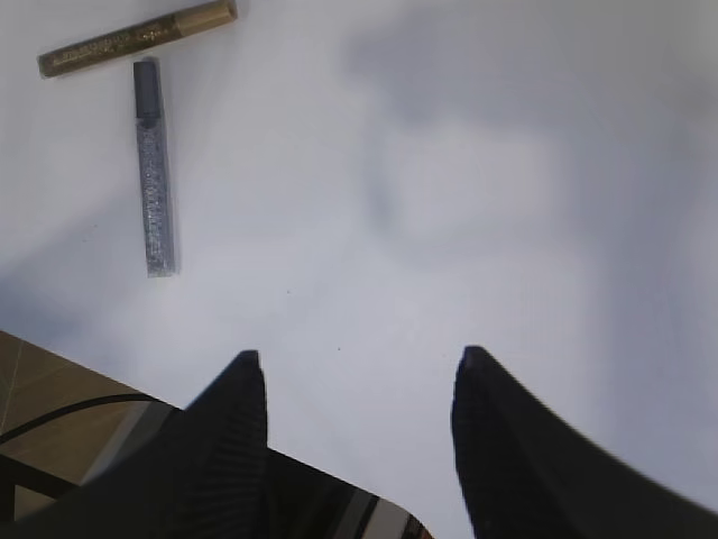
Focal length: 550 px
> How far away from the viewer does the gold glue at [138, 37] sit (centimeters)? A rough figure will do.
33 cm.
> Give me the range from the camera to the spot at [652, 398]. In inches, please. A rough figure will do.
12 in.
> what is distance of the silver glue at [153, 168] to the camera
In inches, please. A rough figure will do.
13 in.
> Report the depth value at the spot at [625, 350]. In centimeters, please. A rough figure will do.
31 cm.
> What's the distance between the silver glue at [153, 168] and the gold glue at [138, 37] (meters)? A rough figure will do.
0.08 m.
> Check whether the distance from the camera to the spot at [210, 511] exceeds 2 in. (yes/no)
Yes.
